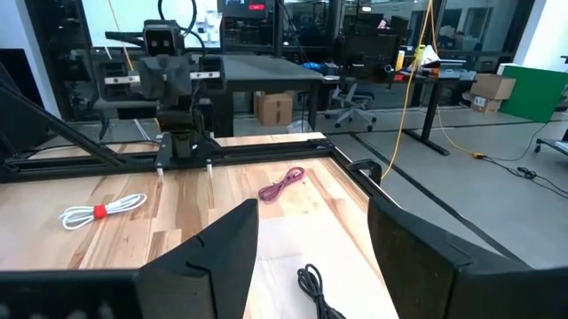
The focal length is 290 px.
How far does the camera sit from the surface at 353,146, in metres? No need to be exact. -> I'd say 2.98 m.
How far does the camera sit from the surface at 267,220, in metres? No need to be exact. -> I'd say 0.51 m.
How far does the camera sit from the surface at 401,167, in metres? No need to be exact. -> I'd say 2.61 m.
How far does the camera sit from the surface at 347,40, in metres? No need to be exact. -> I'd say 2.16 m.
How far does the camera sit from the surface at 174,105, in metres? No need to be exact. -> I'd say 0.60 m.
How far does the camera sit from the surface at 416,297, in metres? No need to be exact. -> I'd say 0.07 m.
